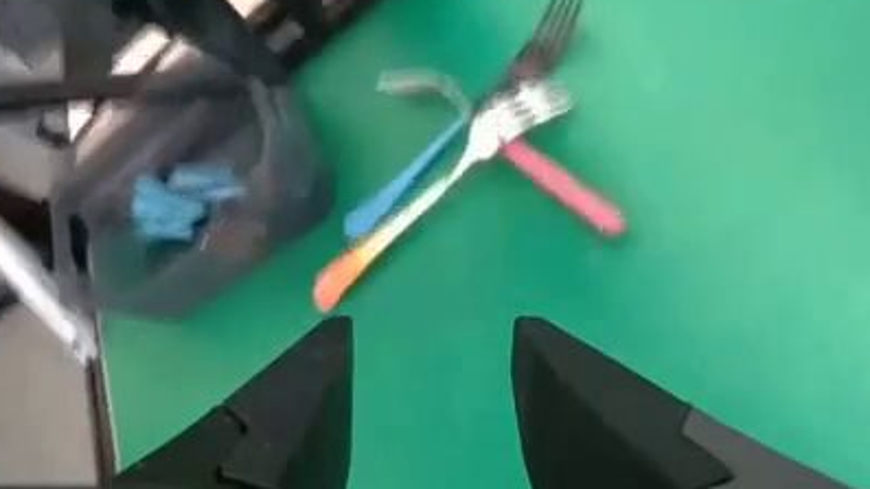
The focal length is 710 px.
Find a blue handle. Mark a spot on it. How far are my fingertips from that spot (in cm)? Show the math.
Where the fingertips would meet: at (434, 349), depth: about 10.9 cm
Blue handle: at (364, 215), depth: about 46.4 cm
Ahead = object depth - fingertip depth = 46.4 - 10.9 = 35.5 cm
Right of the fingertips: about -1.1 cm
Down from the fingertips: about -2.7 cm
Distance = sqrt(ahead^2 + right^2 + down^2) = sqrt(35.5^2 + (-1.1)^2 + (-2.7)^2) = 35.6 cm
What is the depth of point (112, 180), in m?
0.59
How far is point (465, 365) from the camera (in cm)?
40.2
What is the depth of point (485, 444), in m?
0.38
